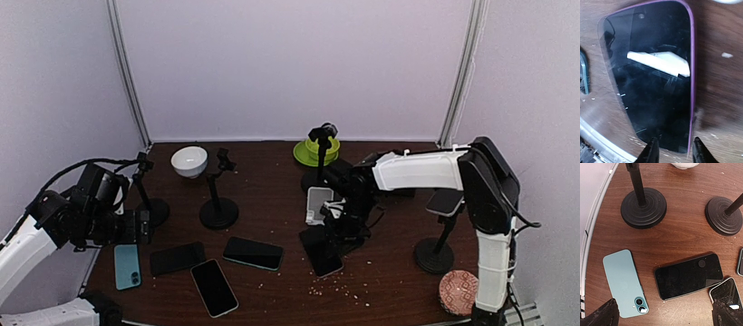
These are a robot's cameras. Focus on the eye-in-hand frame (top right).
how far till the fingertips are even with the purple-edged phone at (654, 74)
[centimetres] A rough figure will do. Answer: 1 centimetre
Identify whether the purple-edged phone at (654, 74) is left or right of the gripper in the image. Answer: left
